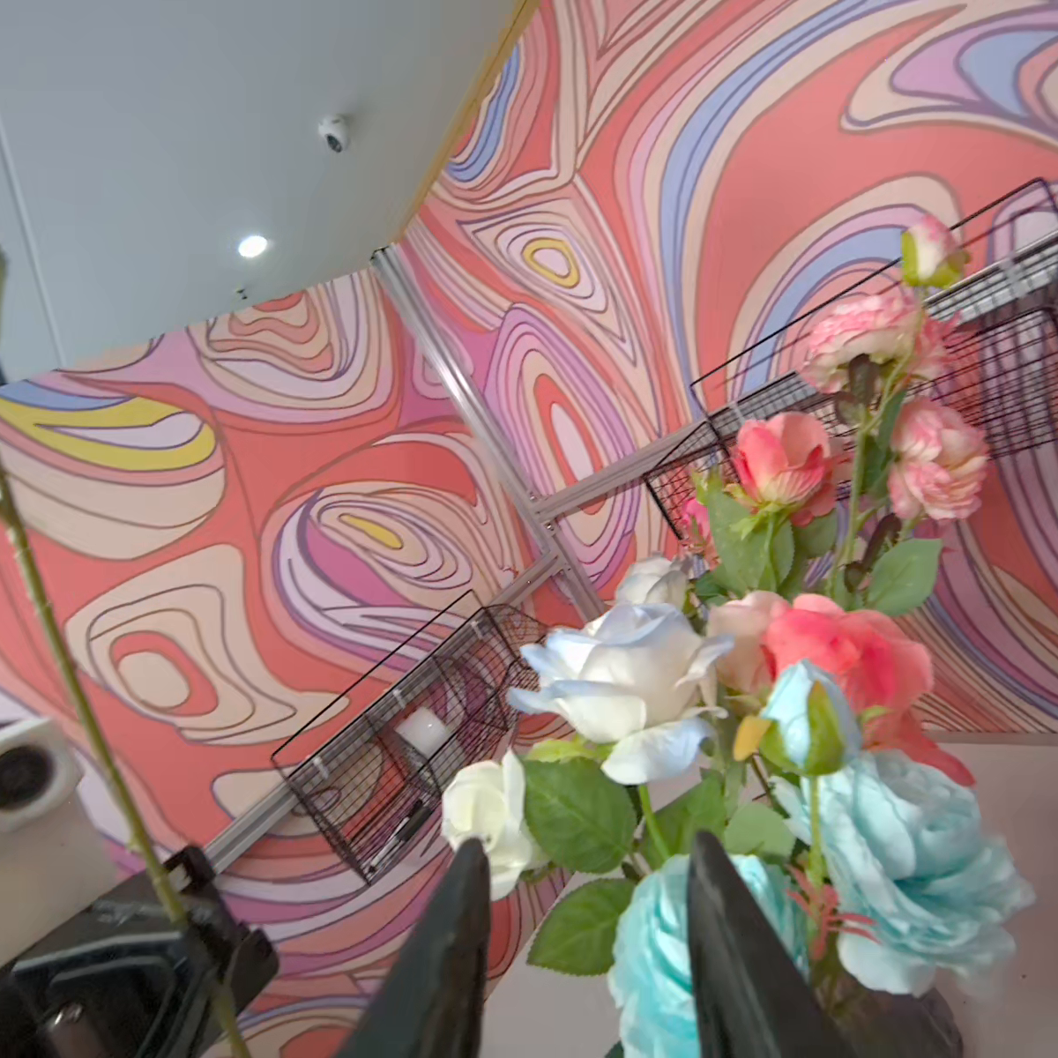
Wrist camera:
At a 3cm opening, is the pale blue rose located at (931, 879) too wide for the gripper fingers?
yes
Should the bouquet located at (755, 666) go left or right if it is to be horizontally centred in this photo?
left
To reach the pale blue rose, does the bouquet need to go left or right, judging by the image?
right
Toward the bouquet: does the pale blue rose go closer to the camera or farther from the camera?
farther
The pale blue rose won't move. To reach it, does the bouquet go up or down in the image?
down
